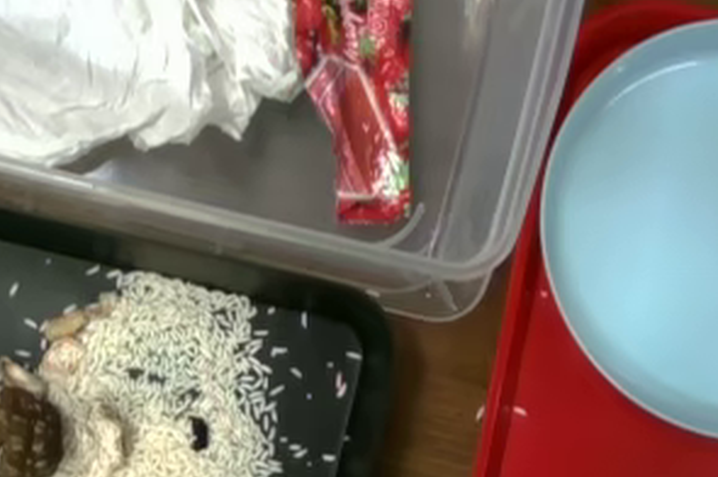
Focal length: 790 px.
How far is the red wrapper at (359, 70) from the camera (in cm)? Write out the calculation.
True span ≈ 4.5 cm
Endpoints: (303, 70), (407, 70)
Apparent span = 407 - 303 = 104 px
Distance from the camera = focal length * true span / apparent span = 790 * 4.5 / 104 = 34.2 cm
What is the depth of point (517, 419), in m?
0.35
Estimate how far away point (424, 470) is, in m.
0.35
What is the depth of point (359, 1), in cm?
34.0
